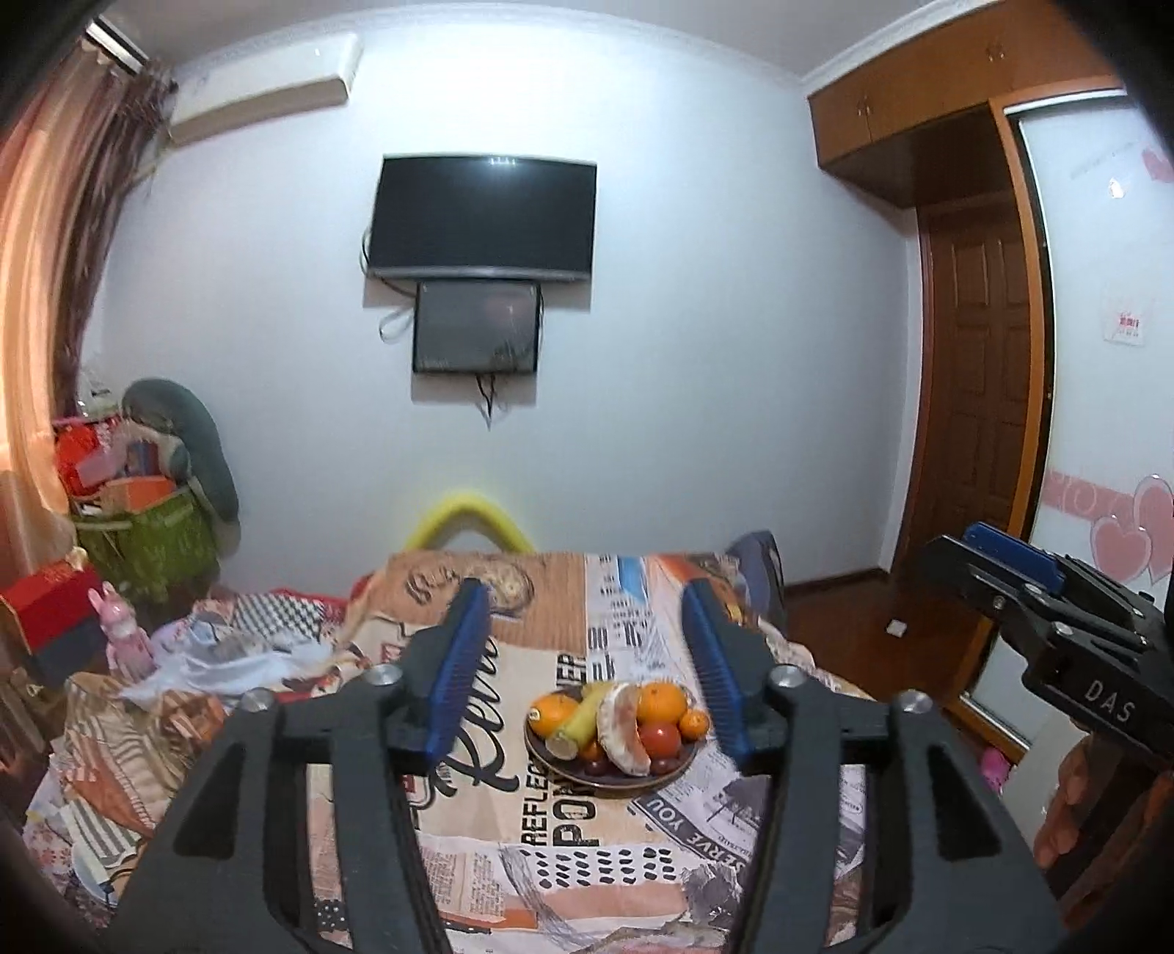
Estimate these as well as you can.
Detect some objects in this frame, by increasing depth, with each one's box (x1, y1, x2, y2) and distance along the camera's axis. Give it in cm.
- brown fruit plate: [523, 686, 704, 796], 35.9 cm
- peeled pomelo segment: [597, 683, 651, 776], 39.0 cm
- red tomato: [638, 723, 682, 760], 40.0 cm
- orange fruit: [678, 709, 710, 742], 42.3 cm
- orange fruit: [527, 693, 579, 739], 42.6 cm
- orange fruit: [636, 682, 688, 724], 45.2 cm
- black wall-mounted television: [368, 156, 597, 281], 118.9 cm

